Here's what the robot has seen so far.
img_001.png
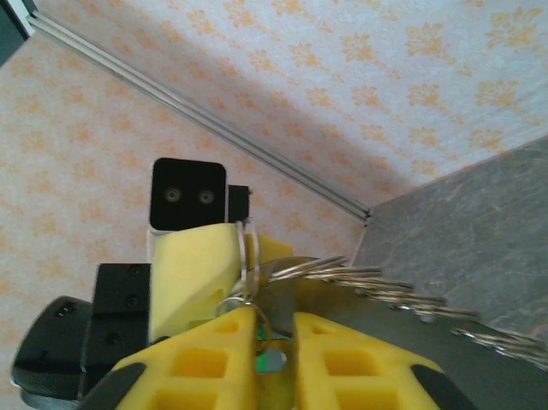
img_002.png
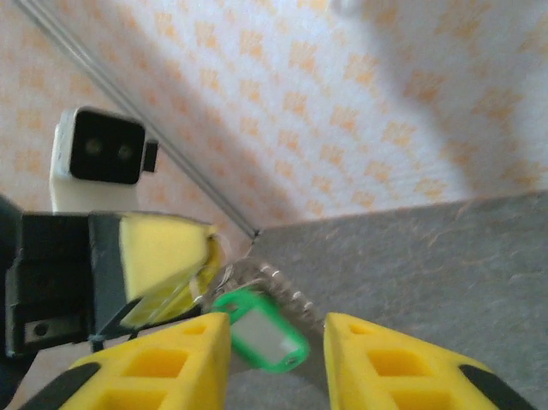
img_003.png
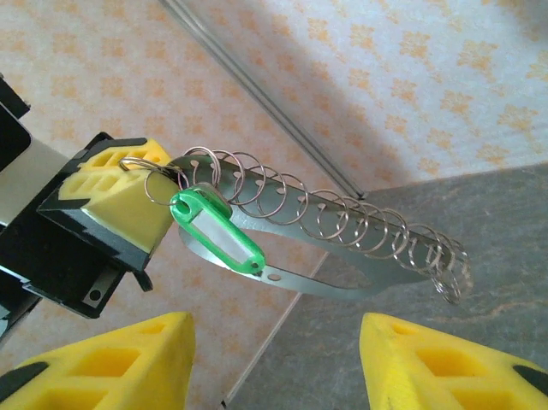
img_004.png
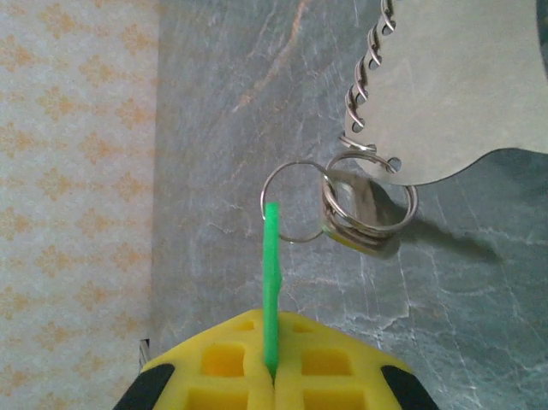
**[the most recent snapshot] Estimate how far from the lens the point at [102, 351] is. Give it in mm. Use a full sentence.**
The depth of the point at [102, 351] is 664 mm.

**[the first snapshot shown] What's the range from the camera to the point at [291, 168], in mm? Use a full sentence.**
The point at [291, 168] lies at roughly 880 mm from the camera.

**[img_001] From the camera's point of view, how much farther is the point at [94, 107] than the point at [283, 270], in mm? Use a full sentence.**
Behind the point at [283, 270], at a greater camera distance, sits the point at [94, 107], by 700 mm.

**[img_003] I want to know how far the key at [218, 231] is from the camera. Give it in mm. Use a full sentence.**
Judging by eye, the key at [218, 231] is 137 mm from the camera.

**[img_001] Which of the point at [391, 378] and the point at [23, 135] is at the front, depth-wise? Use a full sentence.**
Of the point at [23, 135] and the point at [391, 378], the one nearer the lens is the point at [391, 378].

